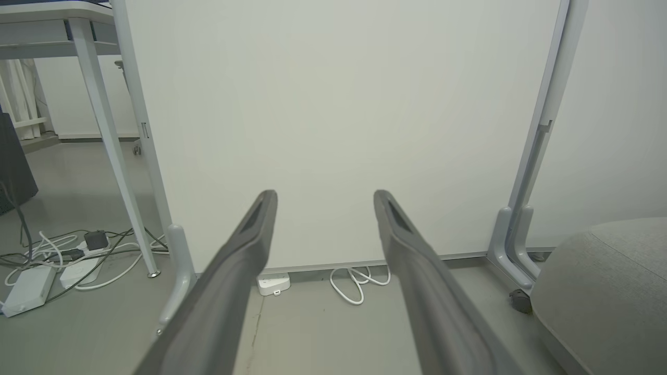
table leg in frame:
yes
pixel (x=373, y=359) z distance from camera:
58.0 cm
